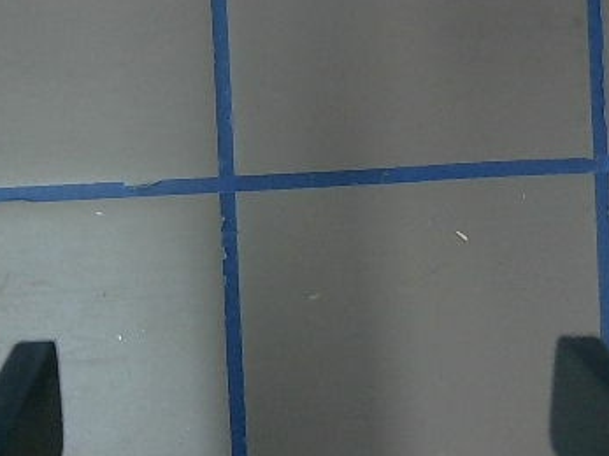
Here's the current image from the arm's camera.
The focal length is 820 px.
I'd like the distance from the camera to the spot at pixel (457, 356). Report lengths in cm. Round it.
~54 cm.
Give the depth of the spot at pixel (371, 185) relative to the camera. Report lengths in cm. Round it.
~52 cm.
Camera distance of the spot at pixel (425, 221) (cm)? Round it.
~53 cm.
Need depth of the spot at pixel (218, 351) from the camera. Report lengths in cm. Round it.
~52 cm.
How far is the spot at pixel (457, 356) away from the spot at pixel (218, 351) (cm)? Round it.
~15 cm.
please estimate depth for the spot at pixel (474, 67)
Report lengths in cm. Round it.
~52 cm.
